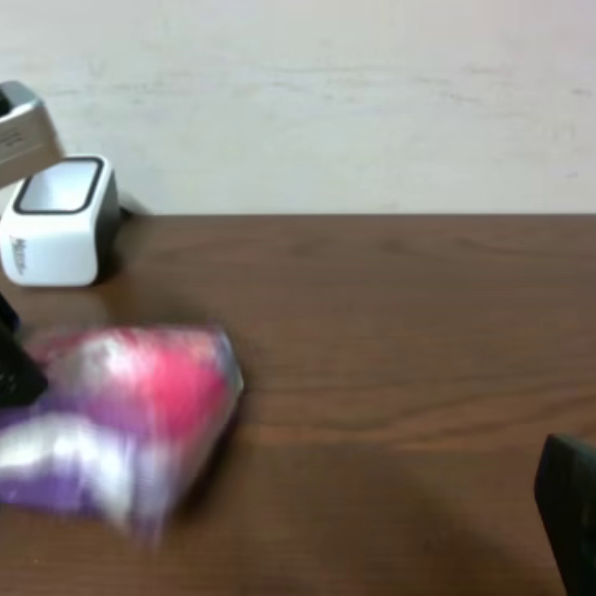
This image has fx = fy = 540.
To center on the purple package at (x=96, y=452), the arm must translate left.
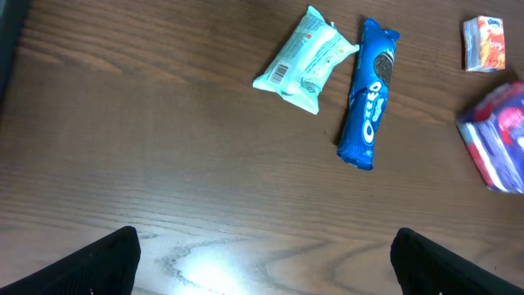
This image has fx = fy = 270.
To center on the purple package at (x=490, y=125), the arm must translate right.
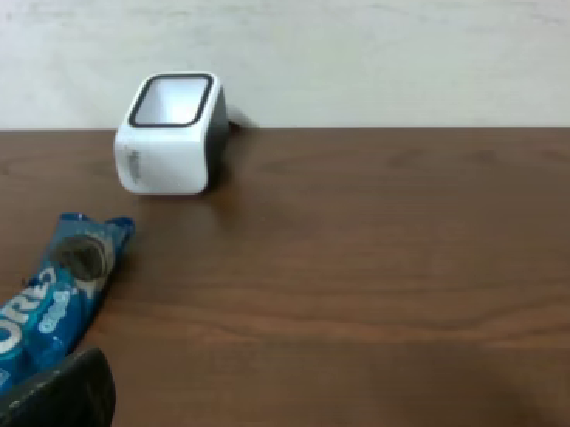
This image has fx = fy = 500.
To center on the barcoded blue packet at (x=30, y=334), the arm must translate left.
